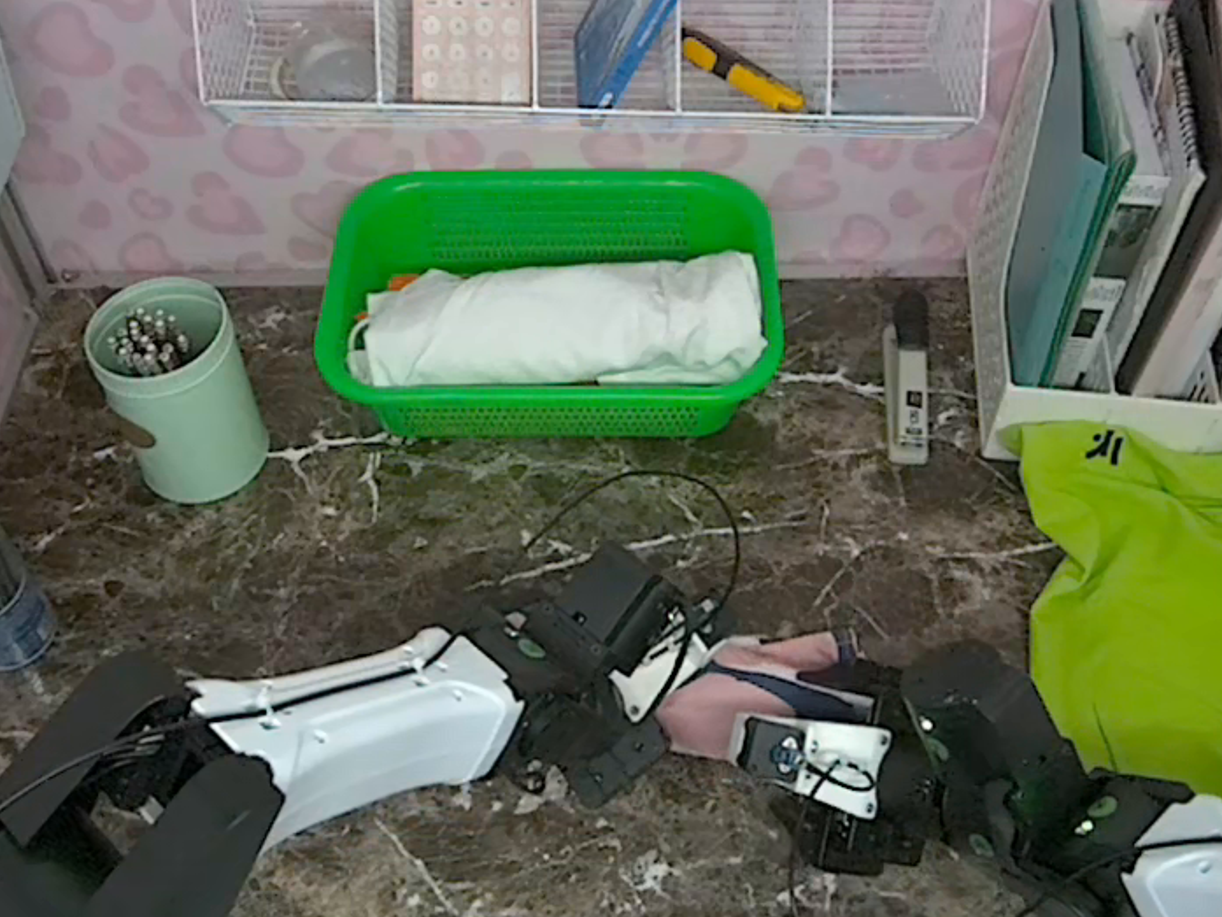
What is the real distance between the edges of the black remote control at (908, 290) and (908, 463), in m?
0.164
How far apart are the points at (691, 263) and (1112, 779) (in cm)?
52.2
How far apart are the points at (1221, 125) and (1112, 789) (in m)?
0.463
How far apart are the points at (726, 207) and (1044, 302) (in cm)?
31.2
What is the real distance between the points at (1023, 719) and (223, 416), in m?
0.624
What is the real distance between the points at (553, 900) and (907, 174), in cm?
69.4
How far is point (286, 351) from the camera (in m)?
1.187
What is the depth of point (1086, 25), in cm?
95.9
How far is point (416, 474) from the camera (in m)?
1.099
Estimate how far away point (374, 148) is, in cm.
116.8
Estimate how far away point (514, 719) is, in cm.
64.0
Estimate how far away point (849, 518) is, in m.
1.061
